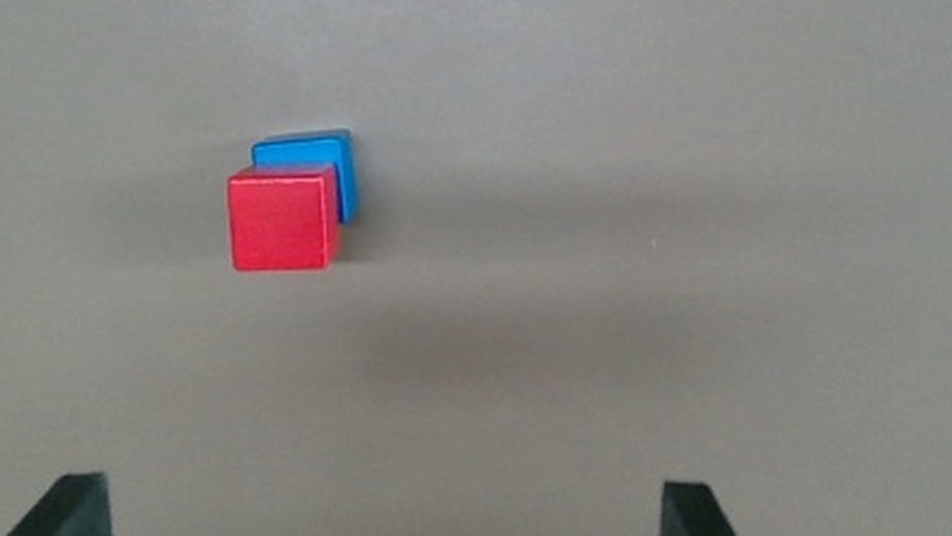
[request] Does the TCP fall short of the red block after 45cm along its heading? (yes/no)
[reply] no
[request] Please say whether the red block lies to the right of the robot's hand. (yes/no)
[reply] no
